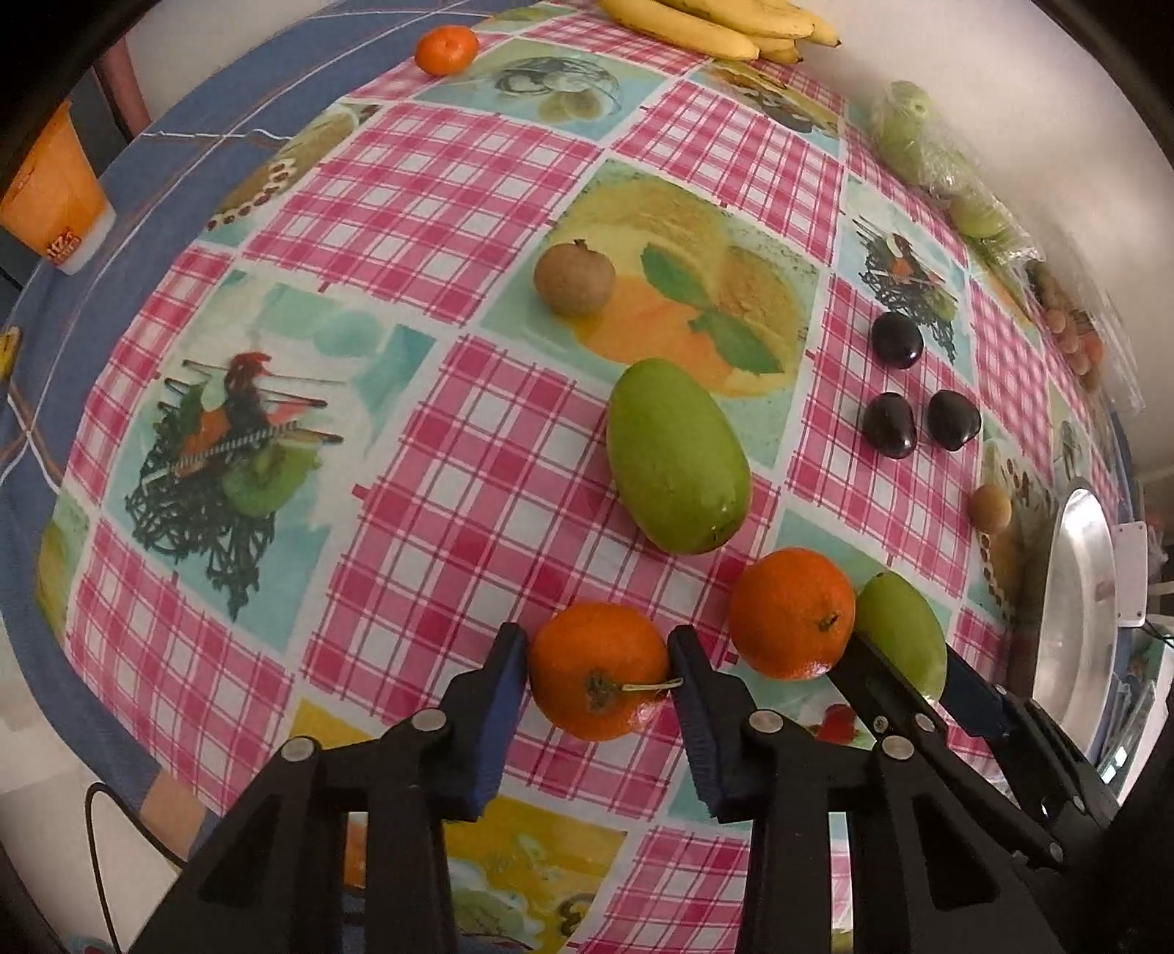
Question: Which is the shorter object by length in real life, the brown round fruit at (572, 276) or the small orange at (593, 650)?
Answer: The brown round fruit

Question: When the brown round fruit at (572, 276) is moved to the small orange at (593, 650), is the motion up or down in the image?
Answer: Down

